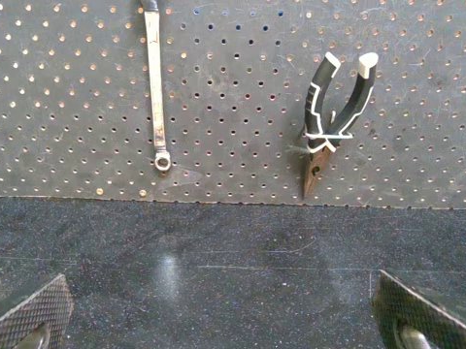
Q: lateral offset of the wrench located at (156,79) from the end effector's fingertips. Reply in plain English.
7.3 centimeters to the left, approximately.
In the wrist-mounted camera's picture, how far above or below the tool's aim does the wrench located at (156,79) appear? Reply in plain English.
About 2.0 centimeters up.
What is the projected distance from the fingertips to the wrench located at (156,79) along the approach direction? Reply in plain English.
Around 25.0 centimeters forward.
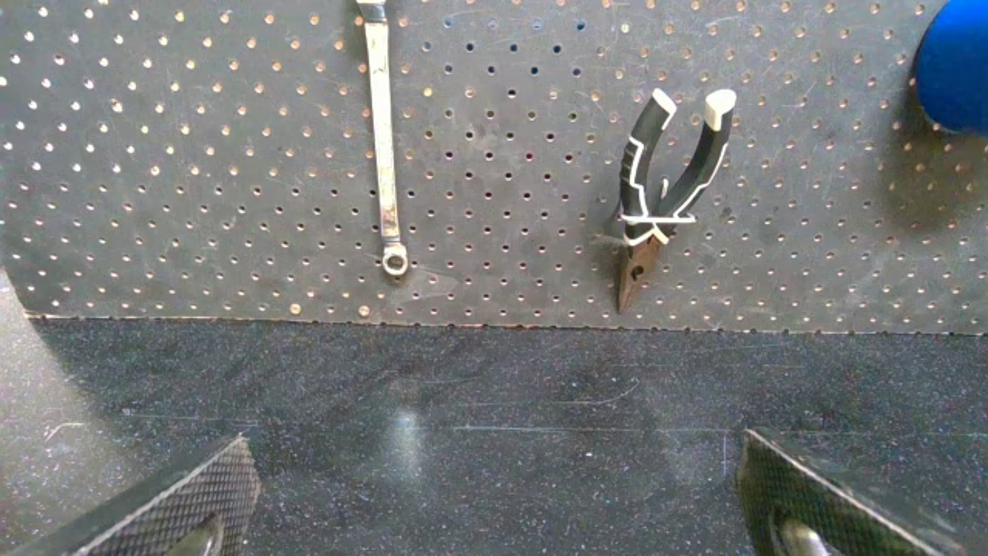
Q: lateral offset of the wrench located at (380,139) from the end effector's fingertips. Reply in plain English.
8.2 centimeters to the left, approximately.
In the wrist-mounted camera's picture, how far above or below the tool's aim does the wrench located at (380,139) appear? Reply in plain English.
About 1.2 centimeters up.
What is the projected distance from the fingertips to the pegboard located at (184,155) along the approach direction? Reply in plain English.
Around 24.4 centimeters forward.
